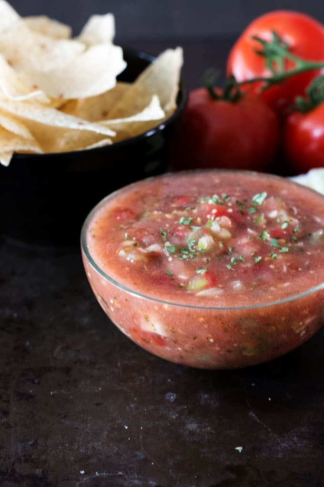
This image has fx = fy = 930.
**Question:** Can you tell if the tortilla chip seen at column 153, row 85 is more than 0.8 m away from the camera? Yes or no?
**Answer:** no

**Question:** How far is the tomato on the vine seen at column 226, row 133 from me, looking through this camera?
**Answer:** approximately 0.598 m

**Question:** Estimate the real-world distance between the point at column 233, row 65 and the tomato on the vine seen at column 226, row 133.
**Answer:** approximately 0.109 m

